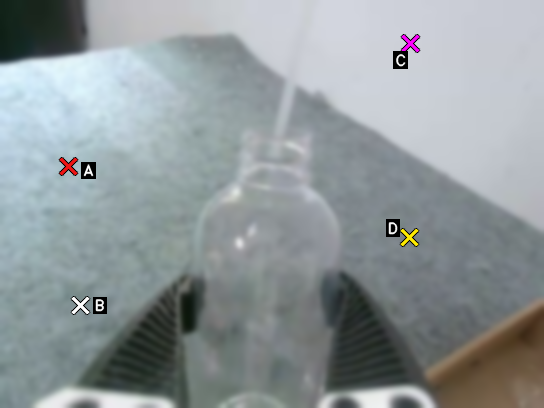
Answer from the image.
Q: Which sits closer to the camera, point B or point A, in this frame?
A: point B
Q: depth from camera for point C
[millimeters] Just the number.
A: 430
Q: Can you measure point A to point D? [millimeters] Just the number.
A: 310
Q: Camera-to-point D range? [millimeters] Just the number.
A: 342
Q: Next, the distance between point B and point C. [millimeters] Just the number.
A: 411
